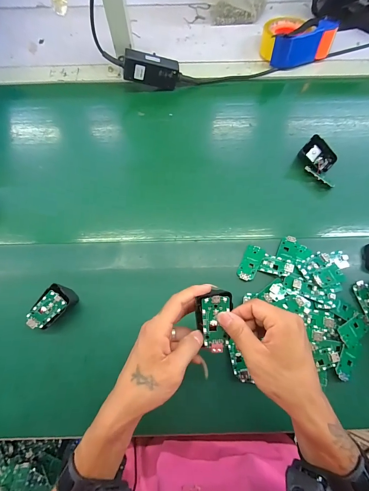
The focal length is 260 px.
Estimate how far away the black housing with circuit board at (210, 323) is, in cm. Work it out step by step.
Edge pixels: (215, 289), (212, 352)
Actual size ≈ 7.5 cm
Size in the image = √((215 - 212)² + (352 - 289)²) = 63 px
Depth = focal length × actual size / size in the image = 260 × 7.5 / 63 = 31.0 cm
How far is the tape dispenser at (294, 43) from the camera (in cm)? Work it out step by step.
Edge pixels: (260, 43), (332, 43)
Actual size ≈ 16.7 cm
Size in the image = 332 - 260 = 72 px
Depth = focal length × actual size / size in the image = 260 × 16.7 / 72 = 60.3 cm
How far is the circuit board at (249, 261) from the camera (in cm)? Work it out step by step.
Edge pixels: (258, 246), (242, 280)
Actual size ≈ 6.4 cm
Size in the image = √((258 - 242)² + (280 - 246)²) = 38 px
Depth = focal length × actual size / size in the image = 260 × 6.4 / 38 = 43.8 cm
